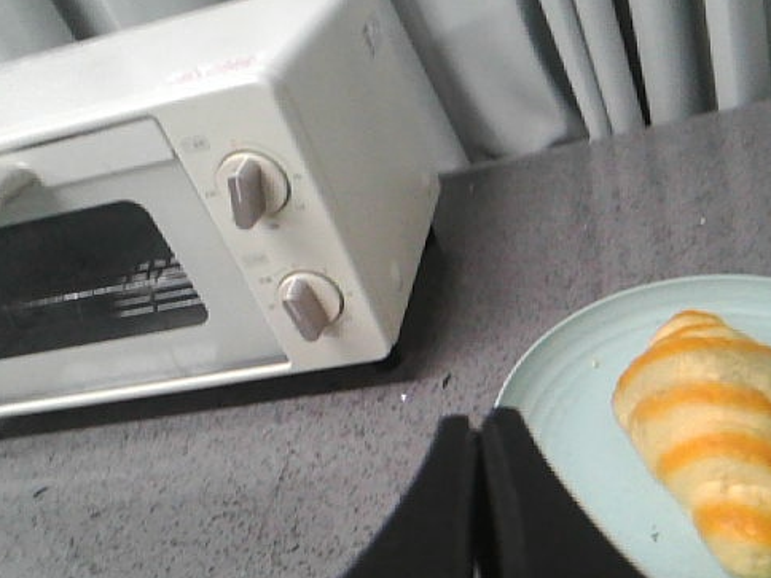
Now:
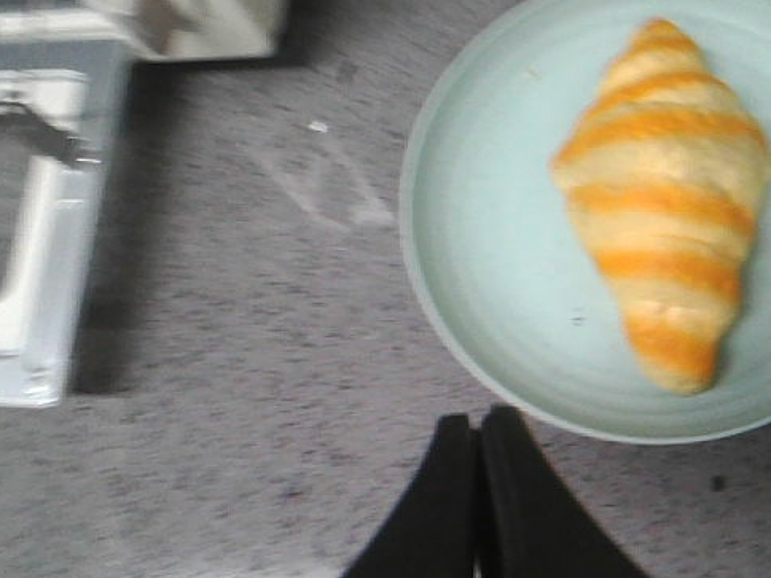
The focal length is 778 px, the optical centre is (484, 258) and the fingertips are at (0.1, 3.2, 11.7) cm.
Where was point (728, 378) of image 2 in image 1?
out of view
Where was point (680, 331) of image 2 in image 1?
[745, 507]
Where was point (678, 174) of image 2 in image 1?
[714, 376]
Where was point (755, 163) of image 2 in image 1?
out of view
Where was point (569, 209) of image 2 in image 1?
[632, 437]
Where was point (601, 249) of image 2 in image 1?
[660, 452]
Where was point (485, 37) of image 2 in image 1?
[555, 329]
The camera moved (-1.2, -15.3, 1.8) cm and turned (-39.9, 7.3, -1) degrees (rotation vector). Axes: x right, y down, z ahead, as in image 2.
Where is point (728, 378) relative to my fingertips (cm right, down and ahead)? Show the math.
Match in image 1: out of view, so can't triangulate
Depth ~ 30.6 cm
Right of the camera = (x - centre x) * depth / focal length = (728 - 484) * 30.6 / 778 = 9.6 cm
Down from the camera = (y - centre y) * depth / focal length = (378 - 258) * 30.6 / 778 = 4.7 cm
From the fingertips = (right, down, depth) - fingertips = (9.6, 4.7, 30.6) - (0.1, 3.2, 11.7) = (9.5, 1.5, 18.9) cm
Would closing now pinch that exact spot? no
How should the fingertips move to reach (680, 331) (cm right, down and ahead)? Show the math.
Match in image 1: (745, 507)
Lens distortion: small
With the camera's turn undone = (745, 507) rotated by (39.9, -7.3, 1) degrees = (641, -55)
Shift in y = -55 - 331 = -386 px
Pixels from centre = -55 - 258 = -313 px
Depth = (focal length * move down - pixels from centre * move ahead) / shift = (778 * (-15.3) - (-313) * 1.8) / (-386) = (-11903.4 - (-563.4)) / (-386) = -11340 / (-386) = 29.4 cm
Right of the camera = (x - centre x) * depth / focal length = (680 - 484) * 29.4 / 778 = 7.4 cm
Down from the camera = (y - centre y) * depth / focal length = (331 - 258) * 29.4 / 778 = 2.8 cm
From the fingertips = (right, down, depth) - fingertips = (7.4, 2.8, 29.4) - (0.1, 3.2, 11.7) = (7.3, -0.4, 17.7) cm
Would closing now pinch that exact spot? no
